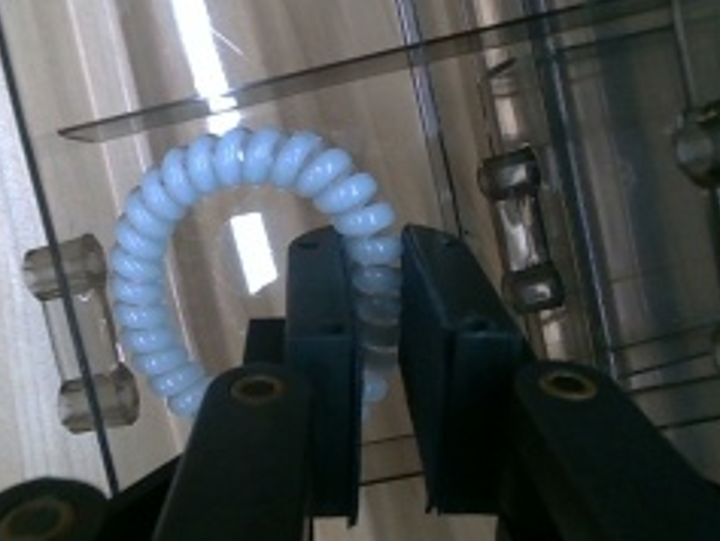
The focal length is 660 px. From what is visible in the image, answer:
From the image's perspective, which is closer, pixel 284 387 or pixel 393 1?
pixel 284 387

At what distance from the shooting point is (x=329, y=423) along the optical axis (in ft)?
0.259

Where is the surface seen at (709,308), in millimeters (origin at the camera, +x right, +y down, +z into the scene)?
(87, 9, 173)

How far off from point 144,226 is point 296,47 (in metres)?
0.069

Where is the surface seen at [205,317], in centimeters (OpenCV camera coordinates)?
(-3.7, 1.1, 15.6)

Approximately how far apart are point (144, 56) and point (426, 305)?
0.100 meters

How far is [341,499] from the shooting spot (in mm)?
81

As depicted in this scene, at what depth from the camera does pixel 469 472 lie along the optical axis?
0.269ft

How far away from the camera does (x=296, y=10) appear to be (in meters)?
0.152

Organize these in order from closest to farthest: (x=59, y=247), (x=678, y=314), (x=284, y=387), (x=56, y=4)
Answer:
(x=284, y=387)
(x=59, y=247)
(x=56, y=4)
(x=678, y=314)

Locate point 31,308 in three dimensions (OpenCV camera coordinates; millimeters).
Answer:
(-77, 9, 150)

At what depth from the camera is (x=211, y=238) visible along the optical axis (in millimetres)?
154

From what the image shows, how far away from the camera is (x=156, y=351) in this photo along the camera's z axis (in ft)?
0.368

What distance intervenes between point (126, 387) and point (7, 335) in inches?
1.98

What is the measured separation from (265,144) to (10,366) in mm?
95

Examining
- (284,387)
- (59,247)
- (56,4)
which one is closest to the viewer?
(284,387)

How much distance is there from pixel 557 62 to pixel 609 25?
0.016 m

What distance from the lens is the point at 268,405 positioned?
0.225ft

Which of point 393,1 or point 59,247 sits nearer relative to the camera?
point 59,247

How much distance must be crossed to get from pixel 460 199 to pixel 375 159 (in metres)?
0.023

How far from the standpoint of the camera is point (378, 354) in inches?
4.33

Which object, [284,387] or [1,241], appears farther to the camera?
[1,241]

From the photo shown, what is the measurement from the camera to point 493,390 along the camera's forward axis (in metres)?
0.079
